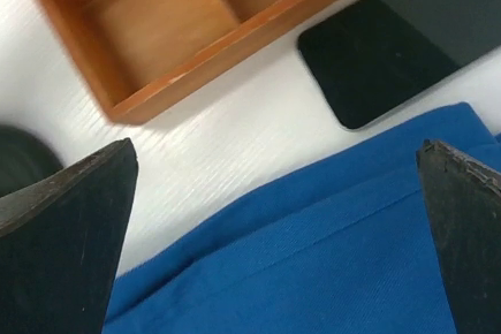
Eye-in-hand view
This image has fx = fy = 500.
1. In the direction the fingers point, how far is the black phone ahead of the jaws in centimeters? Number only.
15.3
2. how much further forward from the gripper tips to the blue cloth at 296,285
Give it in centimeters. Number only.
0.9
3. How far do the fingertips need to slide left or right to match up with the black phone in centimeters? Number only. Use signs: + is left.
-10.9
4. How far left or right of the fingertips is the blue cloth at 296,285 in centimeters? Number only. Positive means left.
-0.9
